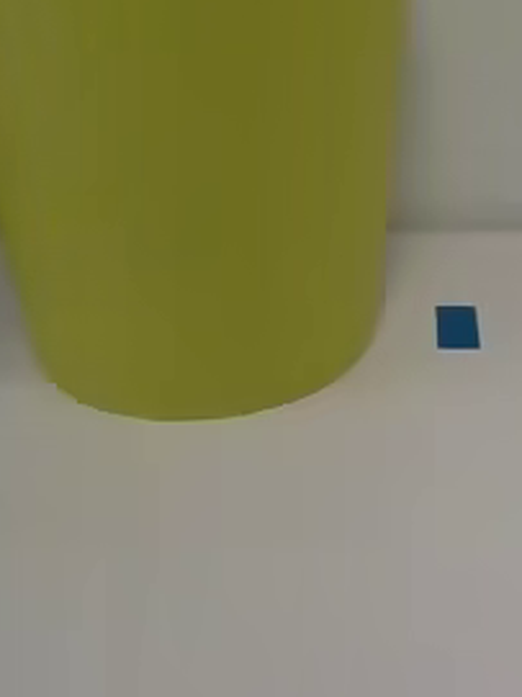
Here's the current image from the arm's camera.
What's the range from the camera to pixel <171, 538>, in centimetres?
Approximately 35.5 centimetres.

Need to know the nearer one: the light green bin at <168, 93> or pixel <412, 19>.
The light green bin at <168, 93> sits closer.

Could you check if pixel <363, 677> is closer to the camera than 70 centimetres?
Yes

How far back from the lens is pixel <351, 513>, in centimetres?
36.0 centimetres or so.

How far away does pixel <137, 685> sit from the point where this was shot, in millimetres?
305 millimetres or so.

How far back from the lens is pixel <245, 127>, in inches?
Looks like 13.3 inches.

